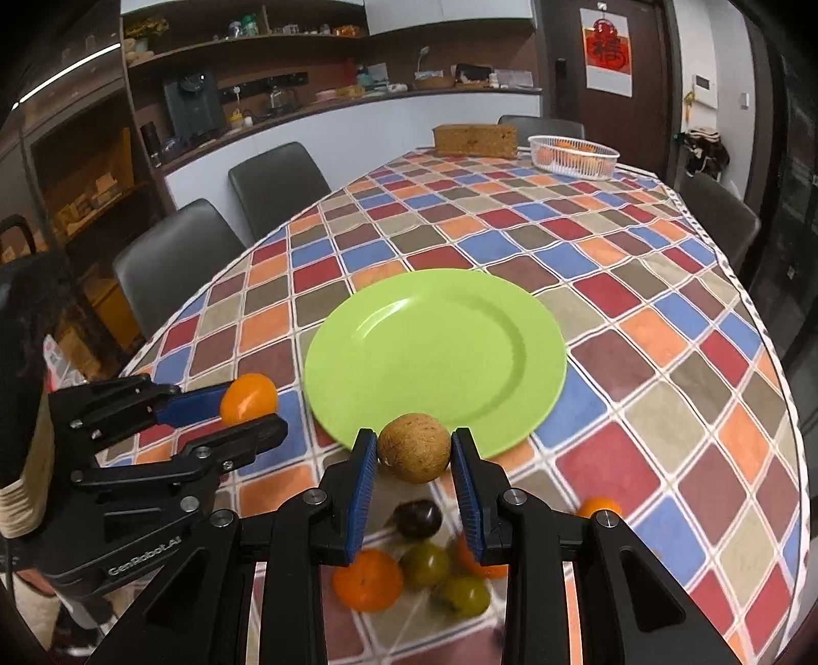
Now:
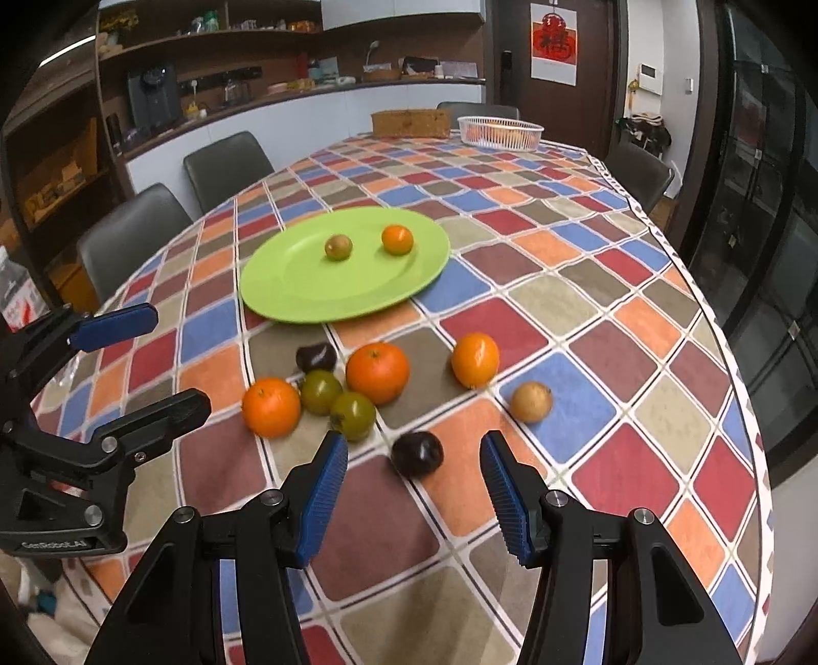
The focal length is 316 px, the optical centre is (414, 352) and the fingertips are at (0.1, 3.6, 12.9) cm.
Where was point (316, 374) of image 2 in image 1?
[423, 549]
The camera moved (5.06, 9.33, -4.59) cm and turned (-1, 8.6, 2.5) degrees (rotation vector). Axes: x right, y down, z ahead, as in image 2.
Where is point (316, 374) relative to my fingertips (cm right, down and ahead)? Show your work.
In image 1: (423, 549)
Lens distortion: too large to triangulate
Depth by eye: about 19.5 cm
Right of the camera: about -6.3 cm
Down from the camera: about 1.4 cm
Offset = (right, down, depth) - fingertips = (-6.3, 1.4, 19.5) - (0.1, 3.6, 12.9) = (-6.4, -2.2, 6.6) cm
Would closing now pinch that exact spot? no
